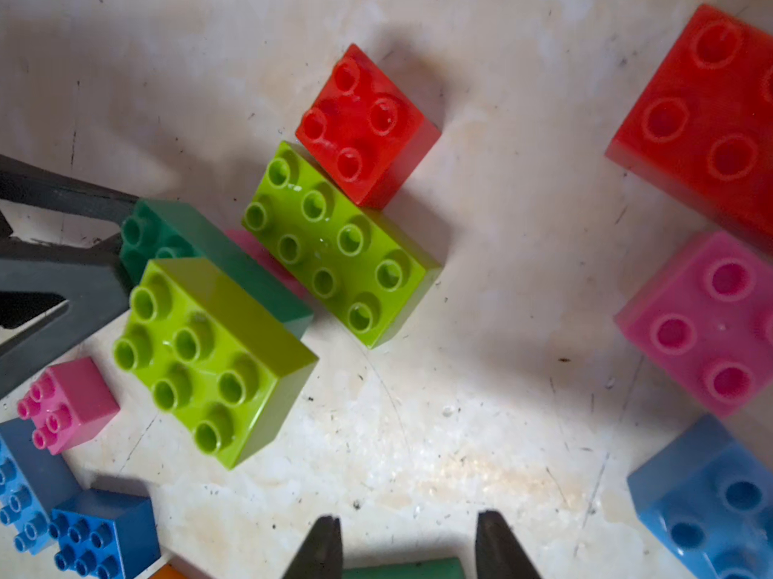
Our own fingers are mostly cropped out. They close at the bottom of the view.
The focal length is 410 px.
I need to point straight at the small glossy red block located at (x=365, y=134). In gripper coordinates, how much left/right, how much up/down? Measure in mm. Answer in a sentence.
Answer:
The alignment correction needed for the small glossy red block located at (x=365, y=134) in the gripper's frame is 12 mm left and 79 mm up.
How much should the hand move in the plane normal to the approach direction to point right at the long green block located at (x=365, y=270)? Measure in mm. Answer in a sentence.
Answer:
Before approaching the long green block located at (x=365, y=270), the arm must first move 13 mm left and 43 mm up.
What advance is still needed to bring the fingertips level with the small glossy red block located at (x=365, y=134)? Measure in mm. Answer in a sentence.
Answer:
Along the tool axis, the small glossy red block located at (x=365, y=134) sits beyond the tool tip by 72 mm.
